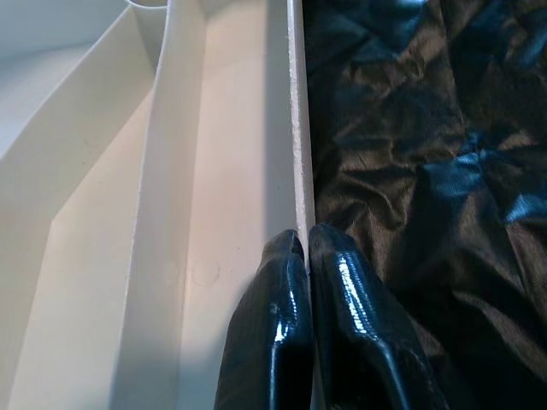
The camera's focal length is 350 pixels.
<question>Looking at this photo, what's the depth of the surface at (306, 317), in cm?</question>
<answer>6.5cm.</answer>
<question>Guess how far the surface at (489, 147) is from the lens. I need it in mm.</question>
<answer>141mm.</answer>
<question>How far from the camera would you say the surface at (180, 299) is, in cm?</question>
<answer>13.6cm.</answer>
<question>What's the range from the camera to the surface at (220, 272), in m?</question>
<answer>0.140m.</answer>
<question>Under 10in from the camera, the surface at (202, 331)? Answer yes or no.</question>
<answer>Yes.</answer>
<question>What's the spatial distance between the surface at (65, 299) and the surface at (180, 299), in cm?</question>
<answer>5.8cm.</answer>
